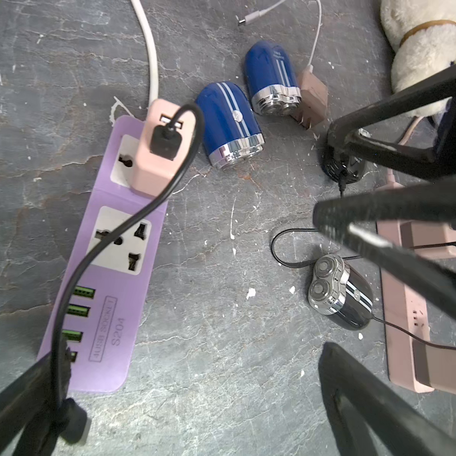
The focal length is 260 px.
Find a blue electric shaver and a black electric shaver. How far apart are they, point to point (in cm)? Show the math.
Blue electric shaver: pixel (228, 125), depth ≈ 21.8 cm
Black electric shaver: pixel (338, 293), depth ≈ 23.7 cm
Difference in the image plane ≈ 17.4 cm
Depth difference = 23.7 - 21.8 = 1.9 cm
Straight-line distance = sqrt(difference in the image plane^2 + depth difference^2) = sqrt(17.4^2 + 1.9^2) = 17.5 cm
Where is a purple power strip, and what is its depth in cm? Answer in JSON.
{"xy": [107, 276], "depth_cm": 15.1}
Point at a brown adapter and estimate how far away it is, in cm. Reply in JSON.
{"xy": [311, 98], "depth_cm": 28.5}
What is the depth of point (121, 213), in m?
0.161
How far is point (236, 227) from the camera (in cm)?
23.9
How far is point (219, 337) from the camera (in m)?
0.211
